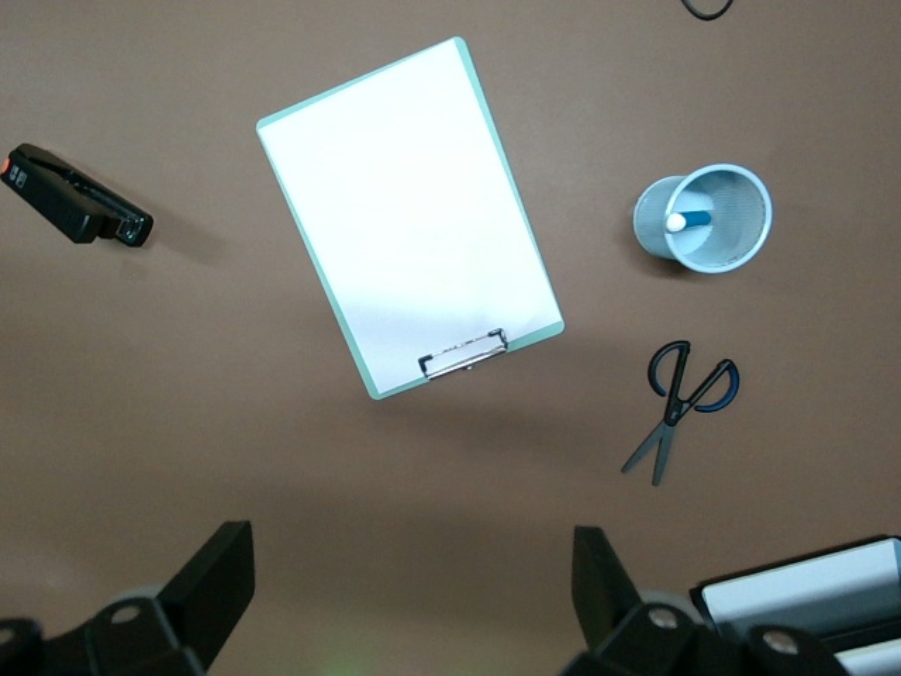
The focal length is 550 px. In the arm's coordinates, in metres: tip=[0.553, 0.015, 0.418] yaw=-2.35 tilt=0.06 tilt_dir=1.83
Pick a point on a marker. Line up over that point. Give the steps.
Marker: pixel (680, 218)
Spot straight below the gripper: (452, 330)
Offset right in the picture ≈ 0.188 m
Offset up in the picture ≈ 0.107 m
Picture right, in the arm's axes = (cos(yaw), sin(yaw)) = (cos(-2.35), sin(-2.35)) = (-0.703, -0.711)
Picture up, in the arm's axes = (-sin(yaw), cos(yaw)) = (0.711, -0.703)
Move = offset right × picture right + offset up × picture up = 0.188 × (-0.703, -0.711) + 0.107 × (0.711, -0.703) = (-0.056, -0.209) m
New position = tip + move = (0.553, 0.015) + (-0.056, -0.209) = (0.497, -0.194) m
Length of the move = √((-0.056)² + (-0.209)²) = 0.216 m
Lined up to begin with (within 0.02 m)? 0.216 ≥ 0.02, so no
